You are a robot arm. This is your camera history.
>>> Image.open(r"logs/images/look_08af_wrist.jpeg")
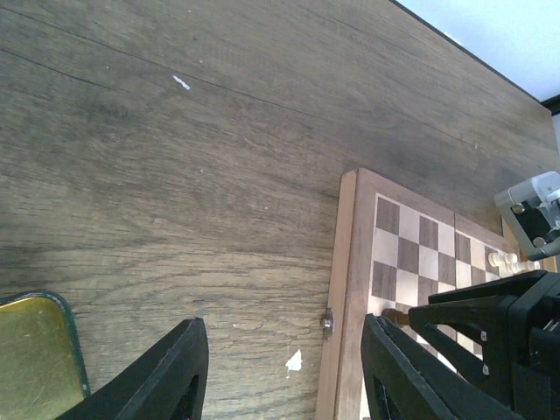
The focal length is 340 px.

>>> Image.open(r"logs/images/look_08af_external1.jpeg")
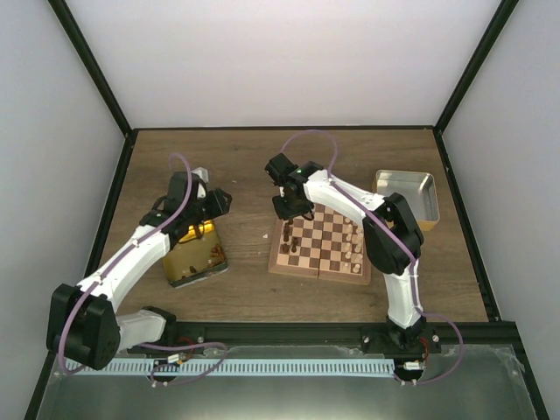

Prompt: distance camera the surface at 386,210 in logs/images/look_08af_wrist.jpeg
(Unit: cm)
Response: 32.4 cm.

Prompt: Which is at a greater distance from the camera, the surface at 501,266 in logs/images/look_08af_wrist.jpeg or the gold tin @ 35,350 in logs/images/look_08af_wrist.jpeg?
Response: The surface at 501,266 in logs/images/look_08af_wrist.jpeg.

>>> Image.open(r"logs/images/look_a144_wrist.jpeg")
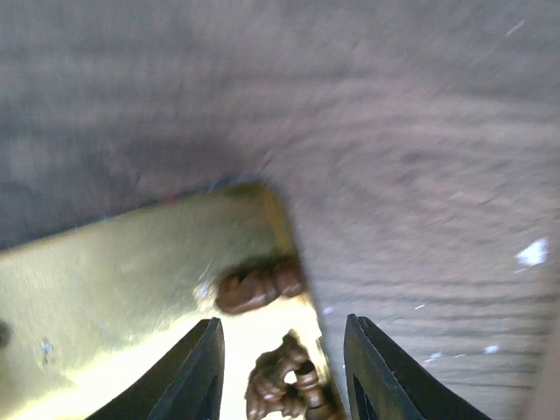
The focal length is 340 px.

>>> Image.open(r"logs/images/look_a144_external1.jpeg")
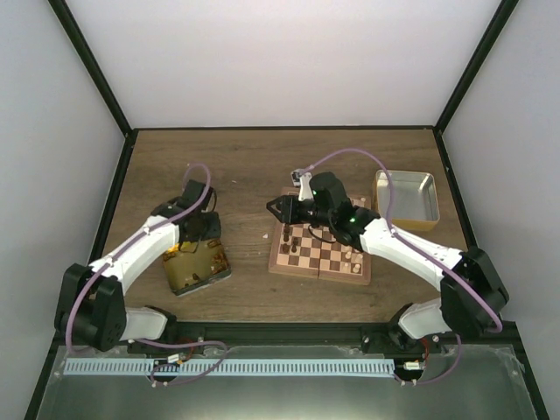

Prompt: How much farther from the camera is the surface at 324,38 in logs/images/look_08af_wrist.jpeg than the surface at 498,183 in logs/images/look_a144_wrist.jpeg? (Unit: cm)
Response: 18.3 cm.

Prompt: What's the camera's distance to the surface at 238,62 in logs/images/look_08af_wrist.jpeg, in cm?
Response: 30.2 cm.

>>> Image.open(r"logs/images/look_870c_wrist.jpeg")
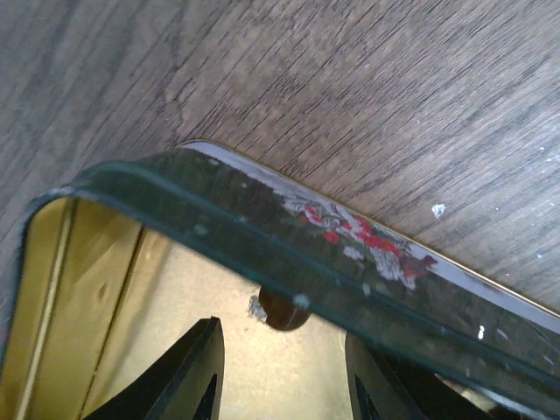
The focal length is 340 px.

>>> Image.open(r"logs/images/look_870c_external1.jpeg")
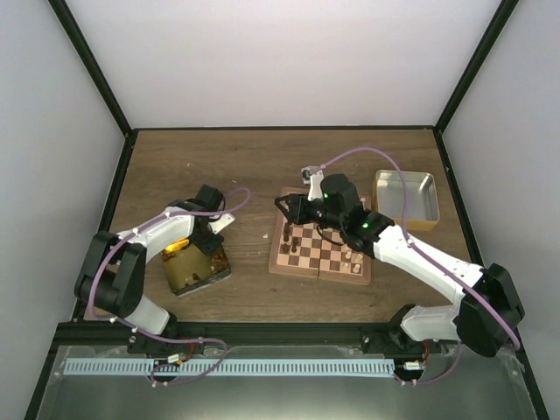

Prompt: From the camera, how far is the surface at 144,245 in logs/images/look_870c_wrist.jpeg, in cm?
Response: 11.2 cm.

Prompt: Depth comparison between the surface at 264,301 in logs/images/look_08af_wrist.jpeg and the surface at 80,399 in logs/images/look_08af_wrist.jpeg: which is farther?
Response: The surface at 264,301 in logs/images/look_08af_wrist.jpeg.

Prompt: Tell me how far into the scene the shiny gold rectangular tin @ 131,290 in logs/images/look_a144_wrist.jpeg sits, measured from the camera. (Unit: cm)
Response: 16.1 cm.

